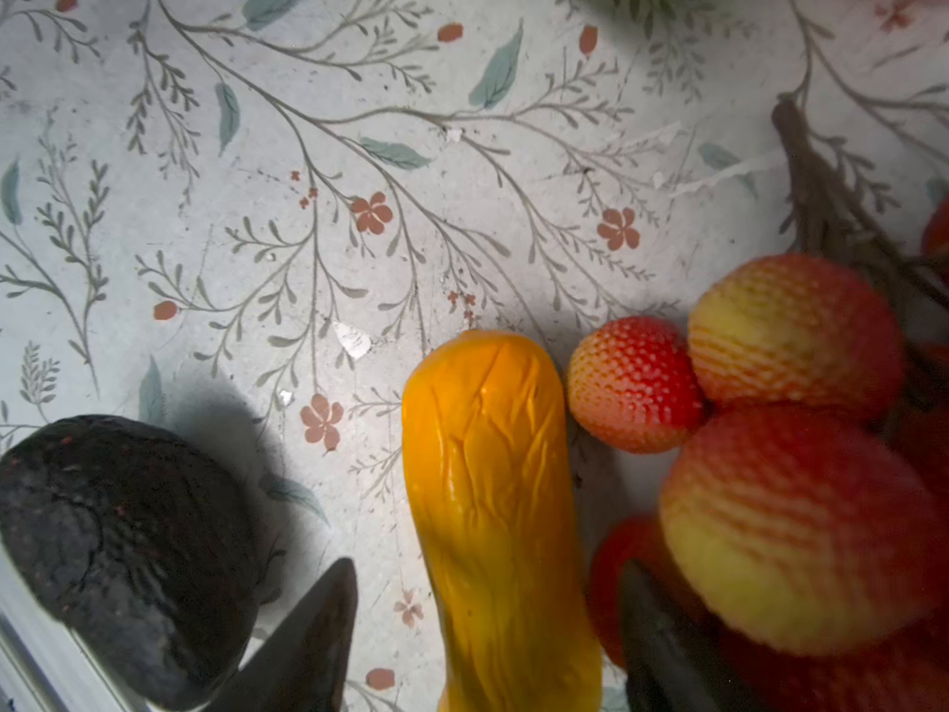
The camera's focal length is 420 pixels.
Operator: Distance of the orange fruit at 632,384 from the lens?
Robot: 10.4 cm
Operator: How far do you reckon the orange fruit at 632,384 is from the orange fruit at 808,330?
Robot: 3.8 cm
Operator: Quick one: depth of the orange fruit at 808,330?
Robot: 7.5 cm
